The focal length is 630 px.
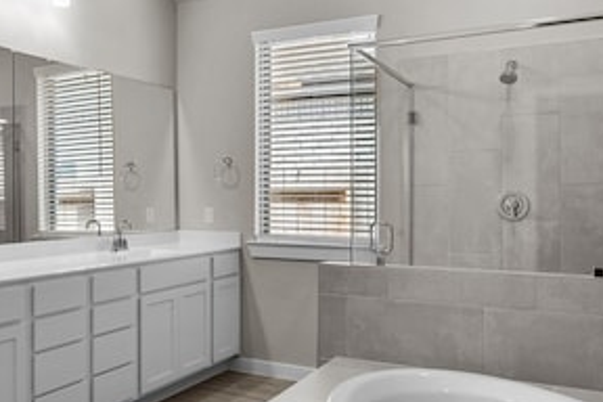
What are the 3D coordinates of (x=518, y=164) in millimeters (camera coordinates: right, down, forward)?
(926, -160, 2831)

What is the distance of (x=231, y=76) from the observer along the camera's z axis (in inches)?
169

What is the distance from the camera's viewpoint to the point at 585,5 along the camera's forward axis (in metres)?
3.39

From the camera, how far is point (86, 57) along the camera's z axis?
147 inches

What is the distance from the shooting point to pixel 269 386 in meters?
3.94

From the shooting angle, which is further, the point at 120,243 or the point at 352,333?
the point at 120,243

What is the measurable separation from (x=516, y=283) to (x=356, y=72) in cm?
131

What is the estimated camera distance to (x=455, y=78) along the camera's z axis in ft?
9.74

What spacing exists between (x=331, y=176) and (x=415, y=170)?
3.25 ft

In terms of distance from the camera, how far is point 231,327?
4125 millimetres

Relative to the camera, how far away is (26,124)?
330 centimetres

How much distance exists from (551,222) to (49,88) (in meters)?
2.66

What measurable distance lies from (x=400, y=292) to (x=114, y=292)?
4.67 ft

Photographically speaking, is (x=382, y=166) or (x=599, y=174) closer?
(x=599, y=174)

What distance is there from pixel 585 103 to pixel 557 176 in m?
0.32

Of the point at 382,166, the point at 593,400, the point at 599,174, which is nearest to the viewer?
the point at 593,400

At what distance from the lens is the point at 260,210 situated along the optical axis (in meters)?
4.18

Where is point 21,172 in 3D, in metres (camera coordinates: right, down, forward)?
(-1.51, -0.15, 3.28)

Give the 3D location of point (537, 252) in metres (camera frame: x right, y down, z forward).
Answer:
(0.94, 0.21, 2.65)

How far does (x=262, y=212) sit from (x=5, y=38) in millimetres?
1877

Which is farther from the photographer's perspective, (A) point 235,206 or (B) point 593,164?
(A) point 235,206

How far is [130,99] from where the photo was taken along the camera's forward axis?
4.07 m

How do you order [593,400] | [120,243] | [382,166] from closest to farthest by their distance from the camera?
[593,400] → [382,166] → [120,243]
